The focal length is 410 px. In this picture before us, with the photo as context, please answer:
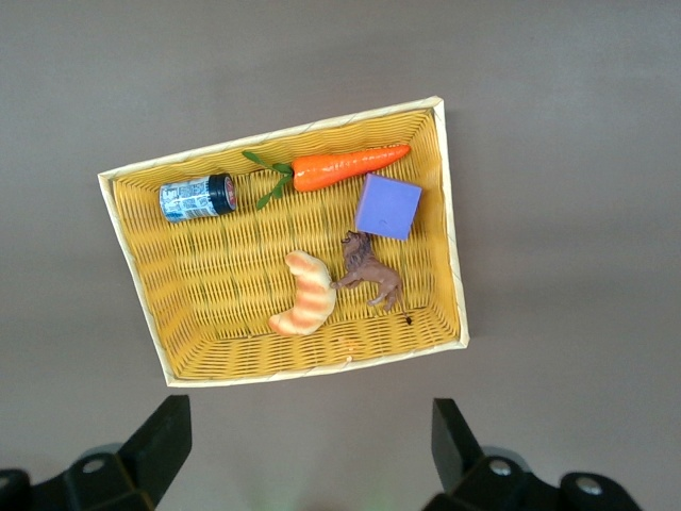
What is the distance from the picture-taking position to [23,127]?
510 mm

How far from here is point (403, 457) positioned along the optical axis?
577 mm

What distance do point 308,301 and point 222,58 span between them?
1.001 ft

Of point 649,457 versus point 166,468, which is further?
point 649,457

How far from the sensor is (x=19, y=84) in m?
0.498

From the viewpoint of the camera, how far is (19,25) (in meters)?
0.482

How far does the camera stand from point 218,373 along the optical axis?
0.509m

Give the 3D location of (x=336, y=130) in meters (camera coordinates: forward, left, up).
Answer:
(0.425, 0.007, 0.131)

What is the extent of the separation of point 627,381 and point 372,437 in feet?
1.125

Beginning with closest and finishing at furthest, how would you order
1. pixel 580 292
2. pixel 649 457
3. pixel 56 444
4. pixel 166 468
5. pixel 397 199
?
pixel 166 468 → pixel 397 199 → pixel 580 292 → pixel 649 457 → pixel 56 444

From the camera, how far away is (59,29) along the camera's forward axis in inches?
18.93

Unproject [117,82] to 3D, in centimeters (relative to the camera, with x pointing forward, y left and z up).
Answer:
(49.2, 27.2, 21.1)

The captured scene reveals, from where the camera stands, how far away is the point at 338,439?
0.577 meters

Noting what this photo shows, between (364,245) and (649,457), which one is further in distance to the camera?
(649,457)

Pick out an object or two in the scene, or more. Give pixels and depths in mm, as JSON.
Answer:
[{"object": "yellow basket", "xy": [452, 267], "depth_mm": 450}]

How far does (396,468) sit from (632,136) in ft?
1.710

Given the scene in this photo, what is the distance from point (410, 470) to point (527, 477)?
0.542 metres

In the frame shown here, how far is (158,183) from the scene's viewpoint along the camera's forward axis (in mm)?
489
